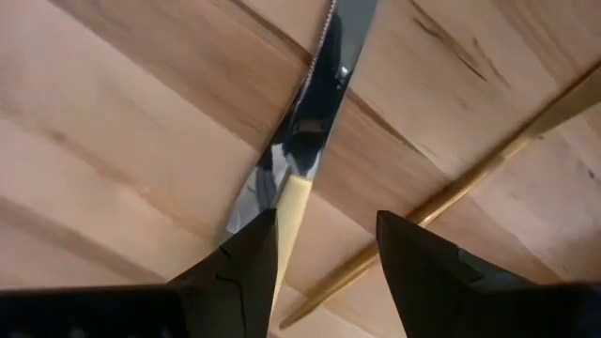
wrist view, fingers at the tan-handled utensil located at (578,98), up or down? Up.
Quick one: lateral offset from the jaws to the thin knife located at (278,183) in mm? Left 23 millimetres.
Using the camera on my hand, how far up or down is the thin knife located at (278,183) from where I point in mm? Up 4 millimetres.
